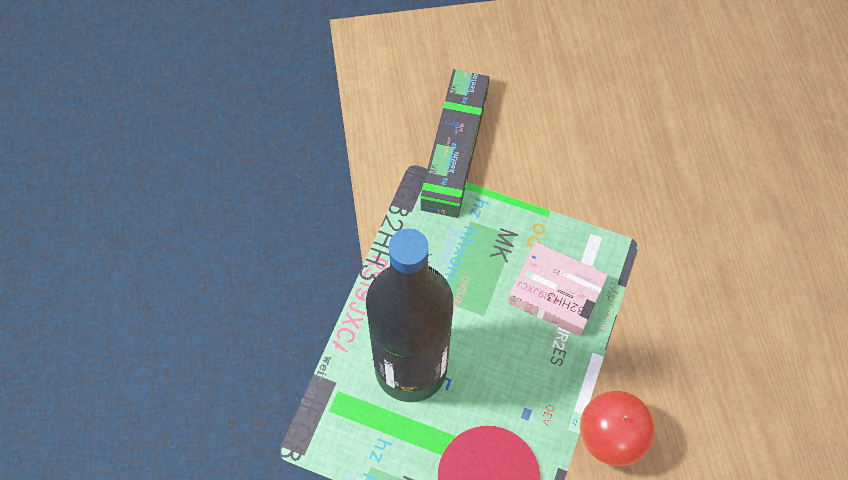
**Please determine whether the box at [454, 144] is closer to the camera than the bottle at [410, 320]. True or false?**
false

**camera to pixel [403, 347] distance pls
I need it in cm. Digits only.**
79.4

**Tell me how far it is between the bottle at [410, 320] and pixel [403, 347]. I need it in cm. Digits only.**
3.9

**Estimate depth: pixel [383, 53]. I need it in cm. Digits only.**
113.8

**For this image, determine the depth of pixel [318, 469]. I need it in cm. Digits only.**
92.3

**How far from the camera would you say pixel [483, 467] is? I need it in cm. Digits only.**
92.1

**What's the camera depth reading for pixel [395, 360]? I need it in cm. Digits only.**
83.3

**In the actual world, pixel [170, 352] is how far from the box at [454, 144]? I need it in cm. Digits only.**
83.3

